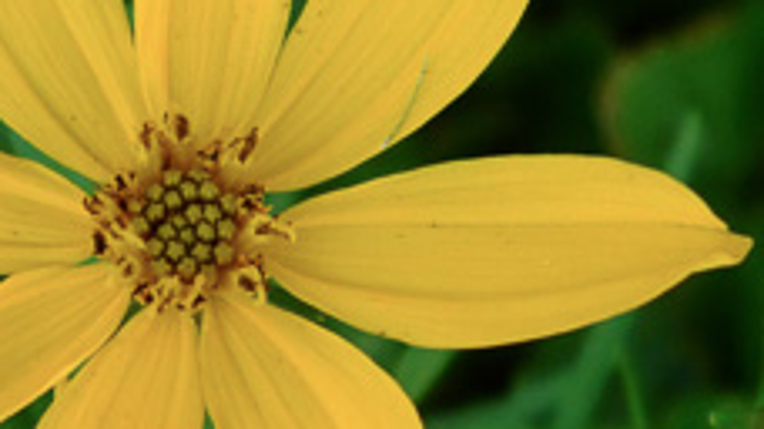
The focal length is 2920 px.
Q1. How far off is the yellow flower petal @ (497, 249) from whoever took this picture, in millimetres?
A1. approx. 137 millimetres

Q2. Compute the depth of the surface at (541, 226) in camera coordinates. Use millimetres.
A2. approx. 136 millimetres

Q3. What's the range from the camera to the flower center disc @ (185, 219), in millimetres?
A3. approx. 143 millimetres

Q4. How far does the camera sit from the yellow flower @ (196, 192), in millimetres?
A4. approx. 144 millimetres

Q5. What's the depth to the surface at (306, 249), in millimetres?
A5. approx. 144 millimetres

Q6. For this image, determine the depth of the surface at (437, 242). Use millimetres.
A6. approx. 139 millimetres

Q7. I want to know how far the surface at (129, 350) is from the camera. Use millimetres.
A7. approx. 142 millimetres

Q8. What's the 3D distance the flower center disc @ (185, 219) to the yellow flower petal @ (497, 249), in millimetres?
A8. approx. 16 millimetres

